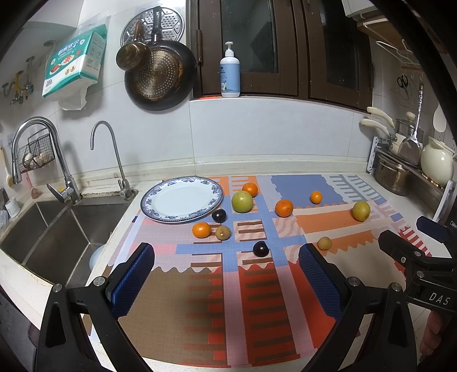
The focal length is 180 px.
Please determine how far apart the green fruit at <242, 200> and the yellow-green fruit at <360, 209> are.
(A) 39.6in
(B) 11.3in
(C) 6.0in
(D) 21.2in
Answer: B
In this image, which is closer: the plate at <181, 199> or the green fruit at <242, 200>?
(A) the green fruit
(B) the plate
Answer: A
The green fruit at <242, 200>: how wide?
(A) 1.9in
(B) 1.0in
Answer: A
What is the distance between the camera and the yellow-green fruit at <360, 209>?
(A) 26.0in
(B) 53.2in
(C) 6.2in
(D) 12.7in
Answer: D
